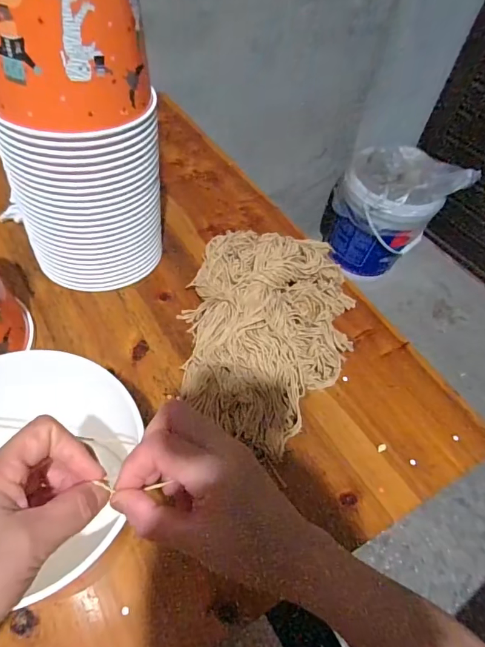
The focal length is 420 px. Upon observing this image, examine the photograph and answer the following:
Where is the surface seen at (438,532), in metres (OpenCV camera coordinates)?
(0.475, 0.508, 1.051)

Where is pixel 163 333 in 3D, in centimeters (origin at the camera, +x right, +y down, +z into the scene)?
(-9.5, 1.2, 49.9)

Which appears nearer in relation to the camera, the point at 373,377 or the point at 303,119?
the point at 373,377

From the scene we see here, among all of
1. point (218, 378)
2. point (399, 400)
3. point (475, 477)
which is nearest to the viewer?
point (218, 378)

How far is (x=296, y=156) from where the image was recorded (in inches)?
54.10

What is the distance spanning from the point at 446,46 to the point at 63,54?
140.8 centimetres

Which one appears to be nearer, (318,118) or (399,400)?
(399,400)

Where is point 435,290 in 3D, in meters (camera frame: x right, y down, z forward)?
(0.713, -0.120, 1.620)

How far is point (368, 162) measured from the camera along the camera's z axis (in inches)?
53.21

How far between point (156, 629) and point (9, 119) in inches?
17.54

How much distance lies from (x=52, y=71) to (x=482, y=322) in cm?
152.8

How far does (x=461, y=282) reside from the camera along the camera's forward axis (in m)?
1.56

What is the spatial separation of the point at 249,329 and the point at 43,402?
0.21 meters

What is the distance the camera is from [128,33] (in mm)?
359

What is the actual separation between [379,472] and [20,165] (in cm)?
47.2

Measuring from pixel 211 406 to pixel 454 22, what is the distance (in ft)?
4.75

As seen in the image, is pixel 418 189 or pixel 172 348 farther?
pixel 418 189

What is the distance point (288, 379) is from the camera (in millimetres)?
447

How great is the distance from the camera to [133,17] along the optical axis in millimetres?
360

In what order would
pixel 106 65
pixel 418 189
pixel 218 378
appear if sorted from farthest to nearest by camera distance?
pixel 418 189 > pixel 218 378 > pixel 106 65

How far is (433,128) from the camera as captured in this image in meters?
1.52

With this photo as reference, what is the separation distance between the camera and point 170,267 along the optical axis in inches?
22.41

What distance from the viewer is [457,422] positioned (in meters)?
0.47
